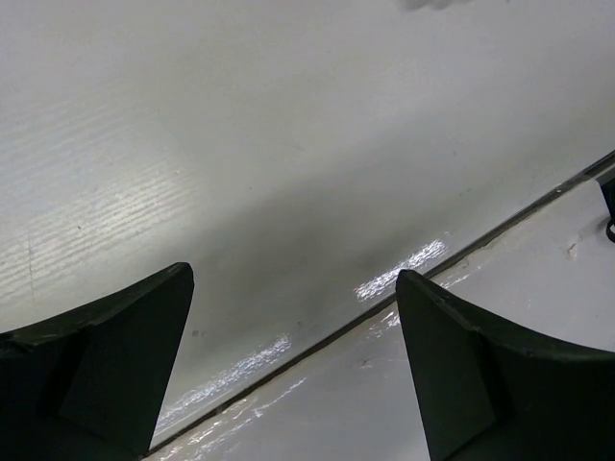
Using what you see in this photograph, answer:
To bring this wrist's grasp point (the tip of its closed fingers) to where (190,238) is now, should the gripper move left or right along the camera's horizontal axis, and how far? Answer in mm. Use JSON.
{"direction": "left", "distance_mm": 60}

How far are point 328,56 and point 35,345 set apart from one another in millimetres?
217

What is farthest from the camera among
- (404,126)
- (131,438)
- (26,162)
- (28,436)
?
(404,126)

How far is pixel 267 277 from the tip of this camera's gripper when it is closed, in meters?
0.078

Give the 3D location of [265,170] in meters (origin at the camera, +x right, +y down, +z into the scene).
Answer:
(-0.025, -0.037, 0.223)

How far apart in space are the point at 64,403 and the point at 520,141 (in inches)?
11.68

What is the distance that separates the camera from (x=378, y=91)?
0.786 ft

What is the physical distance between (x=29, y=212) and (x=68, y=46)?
89mm

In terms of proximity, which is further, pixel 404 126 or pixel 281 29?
pixel 404 126

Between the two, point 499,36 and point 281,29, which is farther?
point 499,36

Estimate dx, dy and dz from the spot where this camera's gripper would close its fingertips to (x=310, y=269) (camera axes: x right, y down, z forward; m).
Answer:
(0.008, 0.005, 0.082)

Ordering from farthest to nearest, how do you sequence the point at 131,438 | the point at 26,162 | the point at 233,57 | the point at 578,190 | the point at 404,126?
the point at 578,190 → the point at 404,126 → the point at 233,57 → the point at 26,162 → the point at 131,438

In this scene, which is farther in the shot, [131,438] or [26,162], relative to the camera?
[26,162]

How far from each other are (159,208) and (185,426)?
126 mm

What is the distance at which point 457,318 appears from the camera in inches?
3.64

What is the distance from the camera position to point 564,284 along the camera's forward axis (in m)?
0.277

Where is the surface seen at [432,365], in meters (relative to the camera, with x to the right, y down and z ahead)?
(0.036, 0.037, 0.107)

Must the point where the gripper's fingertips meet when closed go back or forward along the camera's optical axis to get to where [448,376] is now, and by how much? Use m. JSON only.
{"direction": "back", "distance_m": 0.054}

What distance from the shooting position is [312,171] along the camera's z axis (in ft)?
0.755

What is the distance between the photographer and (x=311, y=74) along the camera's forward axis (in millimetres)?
228

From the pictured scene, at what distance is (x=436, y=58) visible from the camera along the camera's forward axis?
25.0 centimetres

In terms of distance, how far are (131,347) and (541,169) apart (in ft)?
0.949

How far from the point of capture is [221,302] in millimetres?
218

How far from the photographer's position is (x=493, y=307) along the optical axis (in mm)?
262

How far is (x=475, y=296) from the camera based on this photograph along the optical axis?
0.258m

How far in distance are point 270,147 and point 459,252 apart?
0.477 feet

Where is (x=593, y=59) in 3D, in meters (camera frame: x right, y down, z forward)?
(0.217, -0.133, 0.283)
